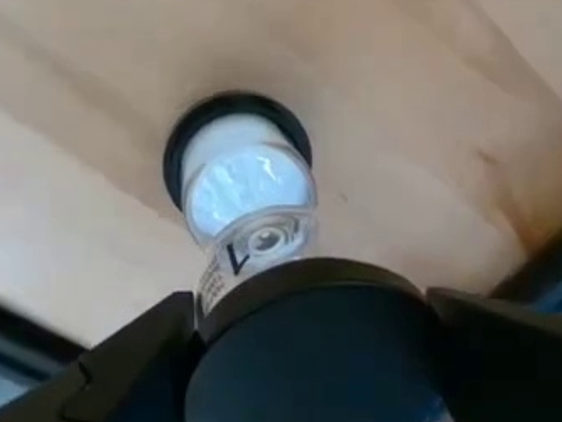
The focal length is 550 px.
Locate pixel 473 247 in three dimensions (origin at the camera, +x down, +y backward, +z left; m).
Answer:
(0.014, -0.216, -0.075)

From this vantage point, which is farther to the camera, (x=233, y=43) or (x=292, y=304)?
(x=233, y=43)

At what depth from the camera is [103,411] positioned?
6.0 centimetres

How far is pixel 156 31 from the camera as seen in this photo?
6.42 inches

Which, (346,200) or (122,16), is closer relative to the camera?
(122,16)

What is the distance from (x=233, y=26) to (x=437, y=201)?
0.097 meters

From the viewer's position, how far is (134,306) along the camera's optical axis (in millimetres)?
209

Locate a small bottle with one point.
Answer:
[253,198]

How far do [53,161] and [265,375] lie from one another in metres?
0.129

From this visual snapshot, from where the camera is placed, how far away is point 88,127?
0.174 m

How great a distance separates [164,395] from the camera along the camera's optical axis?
0.260 feet

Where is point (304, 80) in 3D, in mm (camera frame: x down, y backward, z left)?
(-42, -176, -7)

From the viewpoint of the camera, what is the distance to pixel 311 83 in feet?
0.582

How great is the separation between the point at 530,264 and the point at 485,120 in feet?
0.216

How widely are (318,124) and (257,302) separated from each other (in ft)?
0.380

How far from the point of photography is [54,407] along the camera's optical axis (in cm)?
6.0

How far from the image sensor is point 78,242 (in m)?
0.193

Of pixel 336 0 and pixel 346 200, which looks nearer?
pixel 336 0
